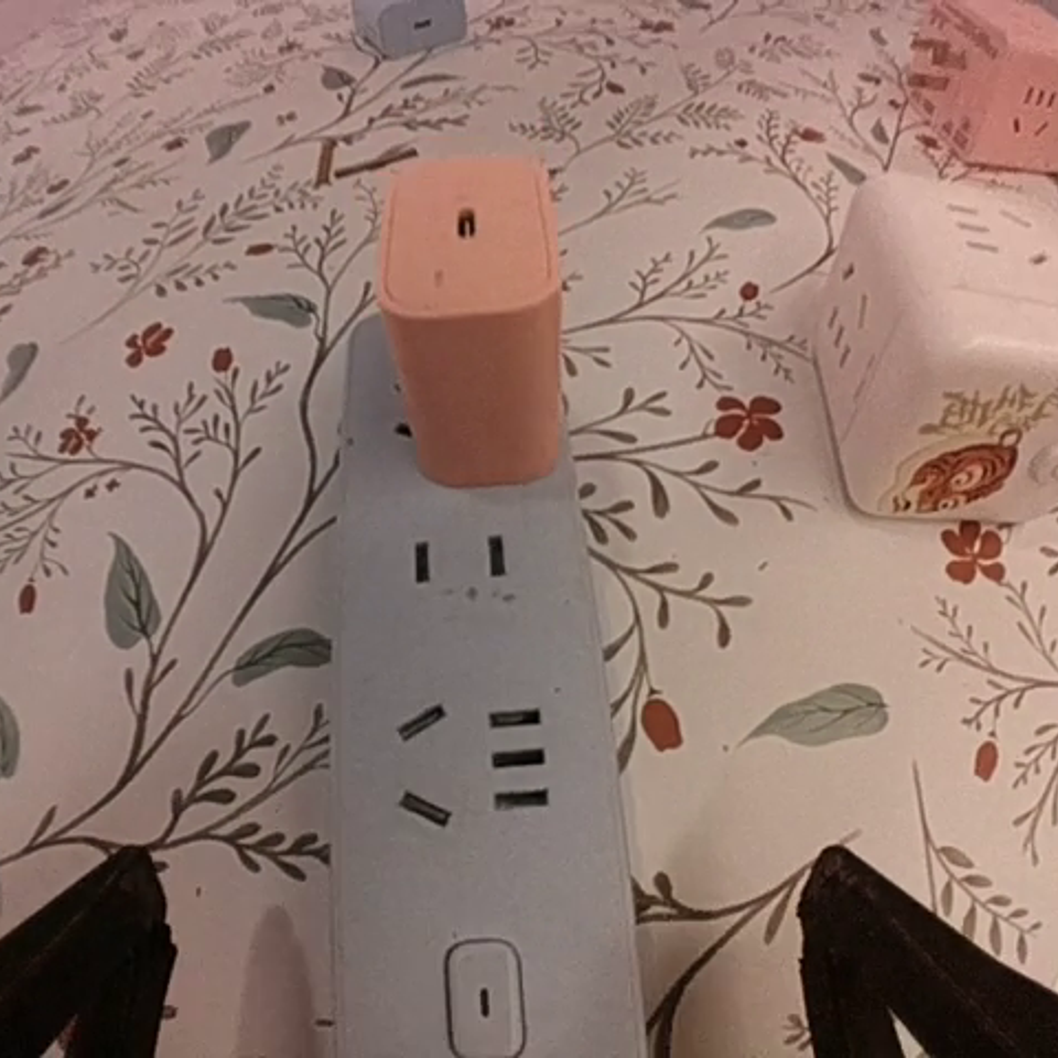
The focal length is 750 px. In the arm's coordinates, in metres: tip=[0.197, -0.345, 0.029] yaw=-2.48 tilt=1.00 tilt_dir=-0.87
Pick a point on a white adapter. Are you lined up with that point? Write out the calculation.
White adapter: pixel (483, 915)
Spot straight below the gripper: (485, 906)
Error right in the image ≈ 0.000 m
Error up in the image ≈ -0.001 m
Image right, in the arm's axes = (cos(yaw), sin(yaw)) = (cos(-2.48), sin(-2.48)) = (-0.789, -0.614)
Image up, in the arm's axes = (-sin(yaw), cos(yaw)) = (0.614, -0.789)
Move = error right × image right + error up × image up = 0.000 × (-0.789, -0.614) + (-0.001) × (0.614, -0.789) = (-0.001, 0.001) m
Target = tip + move = (0.197, -0.345) + (-0.001, 0.001) = (0.196, -0.344) m
Length of the move = √((-0.001)² + 0.001²) = 0.001 m
Lined up (within 0.02 m)? 0.001 < 0.02, so yes
